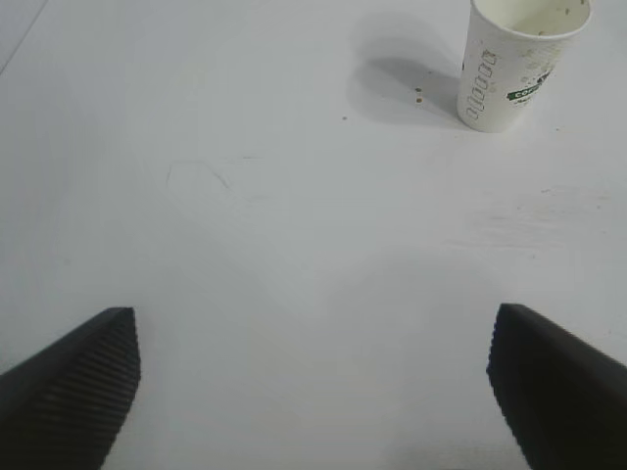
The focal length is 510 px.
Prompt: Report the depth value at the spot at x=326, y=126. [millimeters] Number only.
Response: 451

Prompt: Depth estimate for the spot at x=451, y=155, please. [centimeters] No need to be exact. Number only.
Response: 43

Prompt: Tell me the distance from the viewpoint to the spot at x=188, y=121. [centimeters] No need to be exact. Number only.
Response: 46

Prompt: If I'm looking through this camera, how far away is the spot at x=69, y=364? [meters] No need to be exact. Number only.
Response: 0.09

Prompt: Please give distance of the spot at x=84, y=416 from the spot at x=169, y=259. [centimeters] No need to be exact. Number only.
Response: 30

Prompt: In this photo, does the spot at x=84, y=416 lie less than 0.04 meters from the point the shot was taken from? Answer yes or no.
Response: no

